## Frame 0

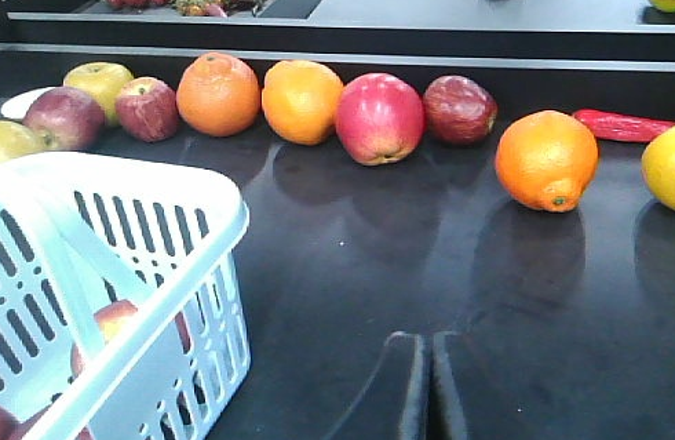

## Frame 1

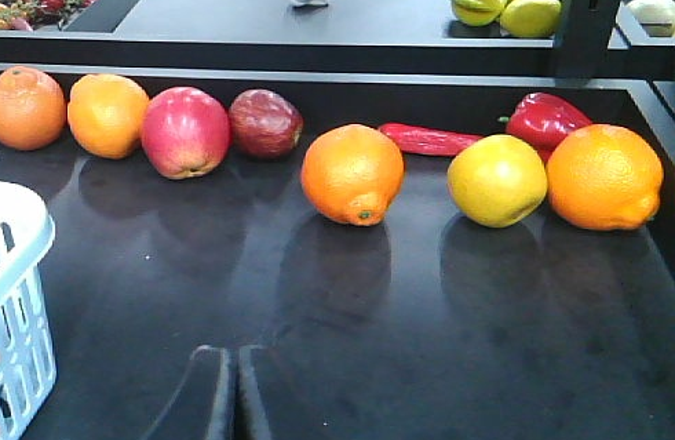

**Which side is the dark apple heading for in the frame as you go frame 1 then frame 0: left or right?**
Right.

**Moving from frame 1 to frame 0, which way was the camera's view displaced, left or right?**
Left.

